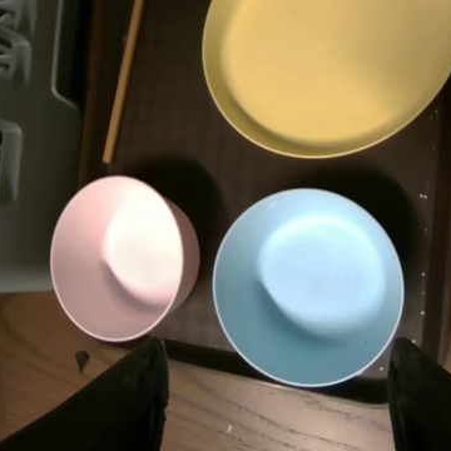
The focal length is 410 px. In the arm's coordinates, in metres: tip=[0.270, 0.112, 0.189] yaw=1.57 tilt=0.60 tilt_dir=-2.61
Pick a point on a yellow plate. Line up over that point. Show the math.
Yellow plate: at (328, 69)
Going straight down, the gripper lands at: (367, 298)
Error right in the image ≈ -0.025 m
Error up in the image ≈ 0.165 m
Image right, in the arm's axes = (cos(yaw), sin(yaw)) = (cos(1.57), sin(1.57)) = (0.001, 1.000)
Image up, in the arm's axes = (-sin(yaw), cos(yaw)) = (-1.000, 0.001)
Move = error right × image right + error up × image up = -0.025 × (0.001, 1.000) + 0.165 × (-1.000, 0.001) = (-0.165, -0.025) m
Target = tip + move = (0.270, 0.112) + (-0.165, -0.025) = (0.105, 0.087) m
Length of the move = √((-0.165)² + (-0.025)²) = 0.167 m
Already lined up (within 0.02 m)? 0.167 ≥ 0.02, so no
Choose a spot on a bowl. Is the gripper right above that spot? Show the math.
Bowl: at (308, 288)
Going straight down, the gripper lands at: (367, 298)
Error right in the image ≈ -0.041 m
Error up in the image ≈ 0.005 m
Image right, in the arm's axes = (cos(yaw), sin(yaw)) = (cos(1.57), sin(1.57)) = (0.001, 1.000)
Image up, in the arm's axes = (-sin(yaw), cos(yaw)) = (-1.000, 0.001)
Move = error right × image right + error up × image up = -0.041 × (0.001, 1.000) + 0.005 × (-1.000, 0.001) = (-0.005, -0.041) m
Target = tip + move = (0.270, 0.112) + (-0.005, -0.041) = (0.265, 0.071) m
Length of the move = √((-0.005)² + (-0.041)²) = 0.041 m
Lined up (within 0.02 m)? 0.041 ≥ 0.02, so no
